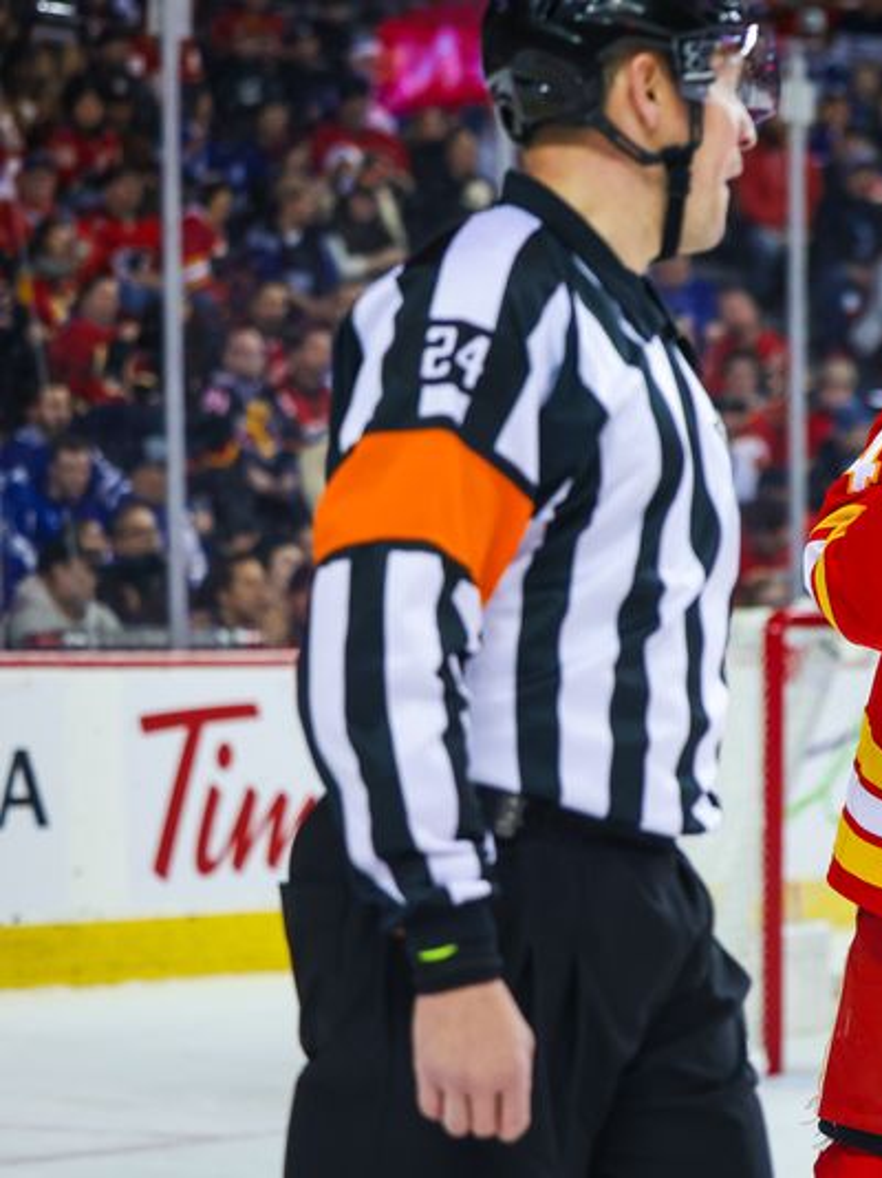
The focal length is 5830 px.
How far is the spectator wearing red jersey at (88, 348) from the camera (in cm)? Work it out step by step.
Opposite edges: (106, 273), (87, 405)
Actual size ≈ 30.4 cm
Size in the image = √((106 − 87)² + (405 − 273)²) = 133 px
Depth = focal length × actual size / size in the image = 5830 × 30.4 / 133 = 1332.6 cm
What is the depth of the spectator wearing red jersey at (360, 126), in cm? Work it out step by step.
Opposite edges: (311, 151), (406, 151)
Actual size ≈ 23.3 cm
Size in the image = 406 − 311 = 95 px
Depth = focal length × actual size / size in the image = 5830 × 23.3 / 95 = 1429.9 cm
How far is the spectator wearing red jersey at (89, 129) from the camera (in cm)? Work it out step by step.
Opposite edges: (72, 96), (104, 177)
Actual size ≈ 20.0 cm
Size in the image = √((104 − 72)² + (177 − 96)²) = 87 px
Depth = focal length × actual size / size in the image = 5830 × 20.0 / 87 = 1340.2 cm
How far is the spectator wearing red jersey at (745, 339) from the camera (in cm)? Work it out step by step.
Opposite edges: (726, 288), (782, 385)
Actual size ≈ 29.5 cm
Size in the image = √((782 − 726)² + (385 − 288)²) = 112 px
Depth = focal length × actual size / size in the image = 5830 × 29.5 / 112 = 1535.6 cm
